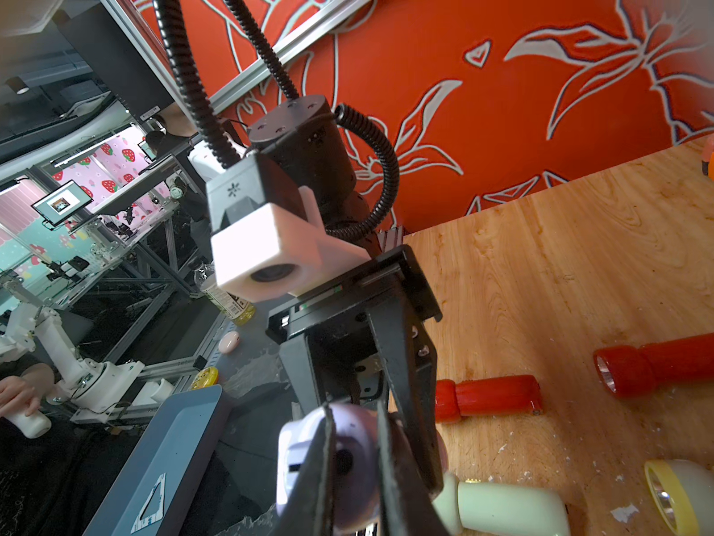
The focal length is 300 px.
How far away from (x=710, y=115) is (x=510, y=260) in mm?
421

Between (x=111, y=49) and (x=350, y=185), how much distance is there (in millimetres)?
839

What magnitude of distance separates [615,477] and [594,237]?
1.023 ft

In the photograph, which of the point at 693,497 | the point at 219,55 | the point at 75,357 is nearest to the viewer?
the point at 693,497

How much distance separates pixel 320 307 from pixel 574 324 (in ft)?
1.219

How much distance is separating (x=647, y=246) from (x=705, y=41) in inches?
13.27

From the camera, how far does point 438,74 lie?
0.544 metres

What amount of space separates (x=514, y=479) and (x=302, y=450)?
1.069 feet

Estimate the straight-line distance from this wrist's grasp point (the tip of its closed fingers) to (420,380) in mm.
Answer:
76

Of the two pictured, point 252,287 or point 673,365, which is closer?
point 252,287

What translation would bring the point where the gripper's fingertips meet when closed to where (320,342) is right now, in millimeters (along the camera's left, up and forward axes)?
(21, 10, 72)

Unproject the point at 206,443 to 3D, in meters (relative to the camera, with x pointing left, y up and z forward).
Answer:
(0.261, -0.284, 0.526)

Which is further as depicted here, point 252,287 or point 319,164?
point 319,164

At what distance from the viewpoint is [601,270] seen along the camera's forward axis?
41.5 cm

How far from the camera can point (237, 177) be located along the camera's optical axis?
4.36 inches

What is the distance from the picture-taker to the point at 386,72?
55.7 centimetres

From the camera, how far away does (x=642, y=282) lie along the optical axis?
0.378 metres

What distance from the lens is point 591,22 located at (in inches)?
18.36

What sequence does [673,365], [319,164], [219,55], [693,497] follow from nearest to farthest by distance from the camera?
[319,164]
[693,497]
[673,365]
[219,55]

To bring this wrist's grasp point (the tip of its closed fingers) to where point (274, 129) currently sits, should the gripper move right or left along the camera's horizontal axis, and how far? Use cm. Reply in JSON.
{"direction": "left", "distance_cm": 4.9}

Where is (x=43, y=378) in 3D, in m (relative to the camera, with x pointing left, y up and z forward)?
(0.736, -0.242, 0.707)

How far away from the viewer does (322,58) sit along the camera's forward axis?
0.558m

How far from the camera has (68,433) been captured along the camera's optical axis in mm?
731

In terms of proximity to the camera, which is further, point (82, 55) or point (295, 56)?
point (82, 55)

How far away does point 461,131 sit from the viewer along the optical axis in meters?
0.596

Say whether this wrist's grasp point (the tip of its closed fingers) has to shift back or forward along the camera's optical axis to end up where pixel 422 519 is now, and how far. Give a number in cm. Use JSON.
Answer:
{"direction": "back", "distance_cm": 3.7}

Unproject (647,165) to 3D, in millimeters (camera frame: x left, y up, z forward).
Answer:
(-489, 161, 500)
